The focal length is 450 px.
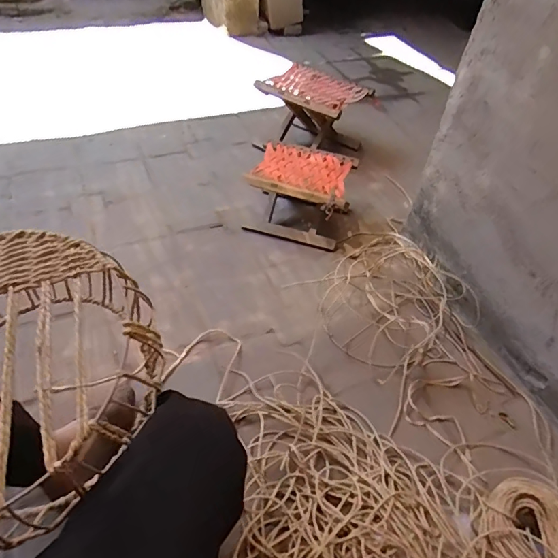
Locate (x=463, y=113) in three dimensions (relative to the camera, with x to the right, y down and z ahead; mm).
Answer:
(410, -368, 992)

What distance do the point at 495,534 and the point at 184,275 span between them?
2.817ft

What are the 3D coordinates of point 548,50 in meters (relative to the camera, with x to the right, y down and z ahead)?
(0.470, -0.400, 0.780)

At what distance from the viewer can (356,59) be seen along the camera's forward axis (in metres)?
2.387

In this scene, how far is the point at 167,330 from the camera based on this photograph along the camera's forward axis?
105.1cm

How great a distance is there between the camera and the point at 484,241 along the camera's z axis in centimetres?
104.1

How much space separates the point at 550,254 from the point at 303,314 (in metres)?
0.551

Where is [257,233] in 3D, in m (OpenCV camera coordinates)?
(-0.063, -0.133, 1.316)

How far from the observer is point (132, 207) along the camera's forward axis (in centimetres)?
132.4

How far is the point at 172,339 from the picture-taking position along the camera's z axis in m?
1.033

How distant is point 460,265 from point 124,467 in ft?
3.192

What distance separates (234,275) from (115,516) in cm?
84.6

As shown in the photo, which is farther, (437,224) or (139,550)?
(437,224)

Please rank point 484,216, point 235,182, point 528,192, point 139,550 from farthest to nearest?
point 235,182, point 484,216, point 528,192, point 139,550

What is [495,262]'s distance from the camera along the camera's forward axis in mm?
1028

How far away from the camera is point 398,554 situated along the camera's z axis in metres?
0.753

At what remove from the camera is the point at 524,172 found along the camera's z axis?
2.915 ft

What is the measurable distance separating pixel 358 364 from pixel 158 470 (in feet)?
2.255

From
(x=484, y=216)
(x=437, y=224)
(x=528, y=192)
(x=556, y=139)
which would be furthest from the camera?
(x=437, y=224)

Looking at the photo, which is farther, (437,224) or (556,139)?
(437,224)

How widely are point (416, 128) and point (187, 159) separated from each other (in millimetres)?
1079

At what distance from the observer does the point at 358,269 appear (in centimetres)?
120.1

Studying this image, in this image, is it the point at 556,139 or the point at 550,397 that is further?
the point at 550,397
